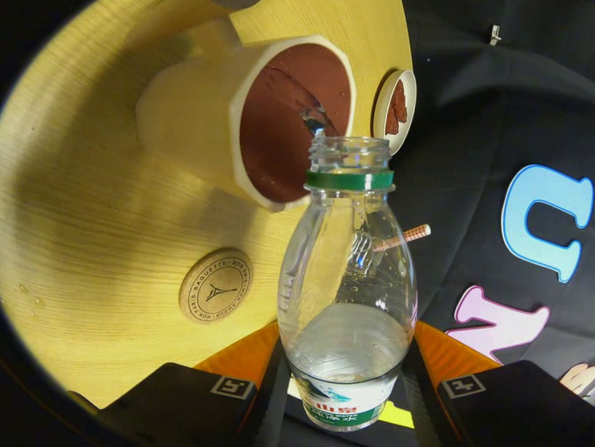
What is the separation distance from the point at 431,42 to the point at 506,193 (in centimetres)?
61.7

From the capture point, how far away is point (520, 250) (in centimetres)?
41.4

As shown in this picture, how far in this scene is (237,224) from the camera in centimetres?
25.7

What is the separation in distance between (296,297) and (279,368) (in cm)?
4.2

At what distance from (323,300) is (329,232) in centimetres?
2.9

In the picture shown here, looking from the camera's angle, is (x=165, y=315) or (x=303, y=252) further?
(x=165, y=315)

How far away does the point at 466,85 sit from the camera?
1.723 feet

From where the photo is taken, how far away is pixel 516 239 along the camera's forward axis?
16.69 inches

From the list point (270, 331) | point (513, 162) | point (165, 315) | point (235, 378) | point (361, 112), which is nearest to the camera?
point (235, 378)

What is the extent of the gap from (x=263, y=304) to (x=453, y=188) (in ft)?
1.689

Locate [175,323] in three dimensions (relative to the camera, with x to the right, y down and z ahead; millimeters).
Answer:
(-132, 116, 221)

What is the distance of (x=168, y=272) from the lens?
204 mm

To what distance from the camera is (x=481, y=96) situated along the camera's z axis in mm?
502

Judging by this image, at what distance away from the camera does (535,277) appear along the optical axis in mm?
384

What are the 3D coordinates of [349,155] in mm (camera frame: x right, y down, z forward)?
(17, -26, 81)

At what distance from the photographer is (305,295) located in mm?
92

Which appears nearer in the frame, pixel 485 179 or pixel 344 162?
pixel 344 162
